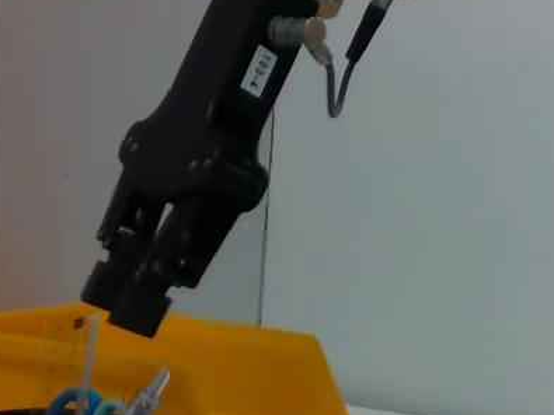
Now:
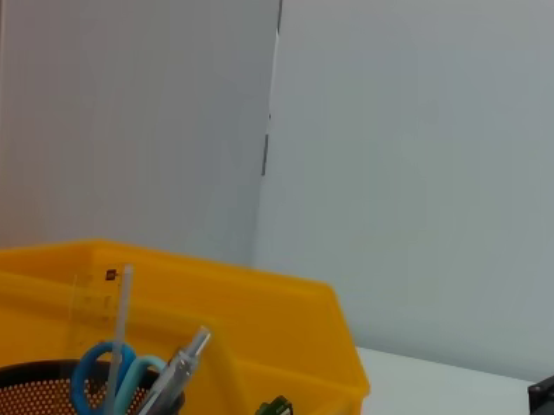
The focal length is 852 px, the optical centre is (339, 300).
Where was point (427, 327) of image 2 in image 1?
[429, 385]
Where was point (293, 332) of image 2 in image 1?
[278, 385]
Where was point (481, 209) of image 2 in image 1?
[477, 265]
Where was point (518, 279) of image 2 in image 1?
[517, 333]
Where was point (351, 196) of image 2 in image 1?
[348, 258]
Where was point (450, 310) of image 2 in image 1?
[452, 367]
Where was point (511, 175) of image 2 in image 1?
[504, 231]
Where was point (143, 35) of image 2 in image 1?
[135, 108]
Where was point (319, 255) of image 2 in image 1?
[319, 317]
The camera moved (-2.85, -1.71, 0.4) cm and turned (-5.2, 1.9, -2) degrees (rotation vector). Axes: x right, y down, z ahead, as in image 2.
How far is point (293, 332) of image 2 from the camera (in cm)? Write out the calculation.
In image 1: (278, 385)
Lens distortion: small
Without the rotation = (278, 385) rotated by (5.2, -1.9, 2) degrees = (248, 305)
Shift in x = 248 − 293 = -45 px
Pixels from centre = 248 − 339 = -91 px
Depth = (focal length × move right − pixels from centre × move ahead) ÷ shift = (852 × (-2.85) − (-91) × 0.4) ÷ (-45) = (-2428.2 − (-36.4)) ÷ (-45) = -2391.8 ÷ (-45) = 53.2 cm
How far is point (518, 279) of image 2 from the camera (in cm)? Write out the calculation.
In image 1: (517, 333)
Lens distortion: small
Without the rotation = (517, 333) rotated by (5.2, -1.9, 2) degrees = (488, 261)
Shift in x = 488 − 518 = -30 px
Pixels from centre = 488 − 339 = 149 px
Depth = (focal length × move right − pixels from centre × move ahead) ÷ shift = (852 × (-2.85) − 149 × 0.4) ÷ (-30) = (-2428.2 − 59.6) ÷ (-30) = -2487.8 ÷ (-30) = 82.9 cm
